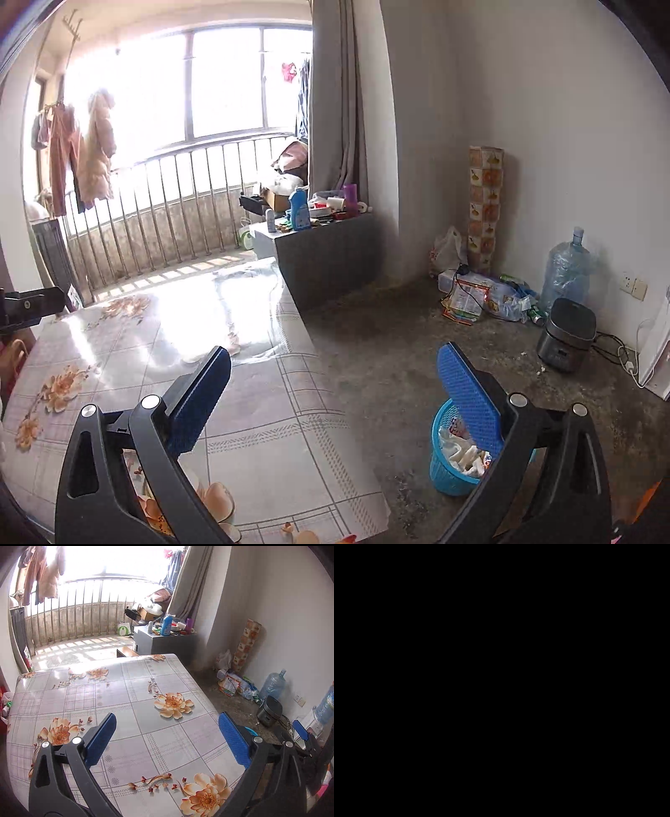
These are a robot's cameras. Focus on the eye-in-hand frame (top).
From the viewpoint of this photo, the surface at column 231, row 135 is 207 centimeters away.
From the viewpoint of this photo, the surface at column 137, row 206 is 175 centimeters away.
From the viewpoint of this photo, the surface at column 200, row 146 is 188 centimeters away.
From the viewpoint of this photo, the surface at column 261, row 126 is 223 centimeters away.
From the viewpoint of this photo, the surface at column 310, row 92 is 118 centimeters away.
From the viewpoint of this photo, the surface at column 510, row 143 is 106 centimeters away.
